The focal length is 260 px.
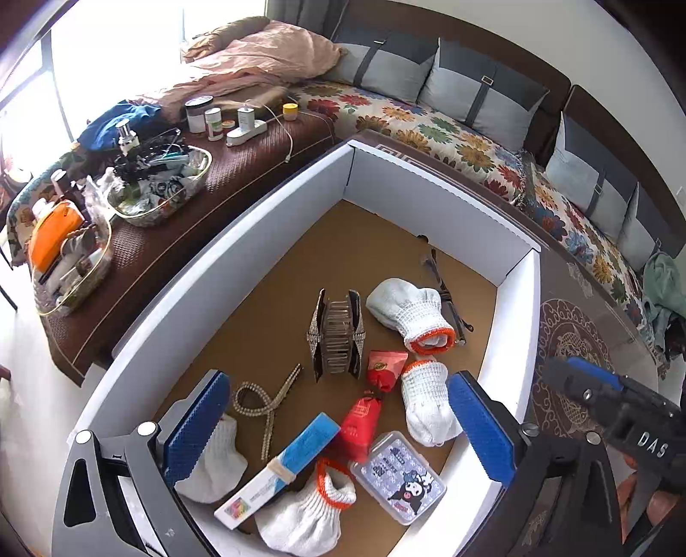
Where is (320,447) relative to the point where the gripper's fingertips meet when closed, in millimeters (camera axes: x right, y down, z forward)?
(-12, 92, 67)

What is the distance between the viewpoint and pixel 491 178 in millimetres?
713

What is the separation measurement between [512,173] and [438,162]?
0.503m

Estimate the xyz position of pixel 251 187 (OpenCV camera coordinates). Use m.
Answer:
(-0.202, -0.262, 0.569)

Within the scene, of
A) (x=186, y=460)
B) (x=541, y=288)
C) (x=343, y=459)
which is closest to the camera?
(x=186, y=460)

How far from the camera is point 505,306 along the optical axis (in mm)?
309

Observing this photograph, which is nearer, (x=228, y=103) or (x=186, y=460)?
(x=186, y=460)

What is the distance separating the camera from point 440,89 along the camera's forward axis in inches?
34.67

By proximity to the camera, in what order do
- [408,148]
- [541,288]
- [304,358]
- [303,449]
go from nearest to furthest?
[303,449] < [304,358] < [541,288] < [408,148]

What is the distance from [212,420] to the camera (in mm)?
89

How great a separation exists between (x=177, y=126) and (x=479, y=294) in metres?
0.934

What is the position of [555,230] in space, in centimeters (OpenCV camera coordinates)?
(78.0, -23.7, 67.5)

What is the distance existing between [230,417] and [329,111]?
3.287ft

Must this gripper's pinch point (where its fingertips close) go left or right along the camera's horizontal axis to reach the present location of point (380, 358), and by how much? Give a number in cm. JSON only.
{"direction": "right", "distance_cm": 4.9}

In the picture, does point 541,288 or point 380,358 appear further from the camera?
point 541,288

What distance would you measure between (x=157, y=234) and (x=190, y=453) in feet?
1.611

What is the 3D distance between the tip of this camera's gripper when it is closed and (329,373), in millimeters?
148

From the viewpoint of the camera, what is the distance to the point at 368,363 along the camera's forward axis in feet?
0.914

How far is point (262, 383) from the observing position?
10.08 inches

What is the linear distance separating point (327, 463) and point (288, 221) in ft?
0.855

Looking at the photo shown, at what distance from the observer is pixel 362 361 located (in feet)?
0.929

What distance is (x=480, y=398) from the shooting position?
8.4cm

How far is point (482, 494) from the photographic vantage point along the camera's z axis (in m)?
0.145

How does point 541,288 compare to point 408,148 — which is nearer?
point 541,288

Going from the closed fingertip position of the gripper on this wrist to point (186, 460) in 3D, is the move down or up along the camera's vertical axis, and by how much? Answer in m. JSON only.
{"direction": "down", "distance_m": 0.021}

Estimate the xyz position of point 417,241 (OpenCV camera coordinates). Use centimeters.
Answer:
(12.4, -8.6, 38.2)

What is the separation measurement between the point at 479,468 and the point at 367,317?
21.0 cm
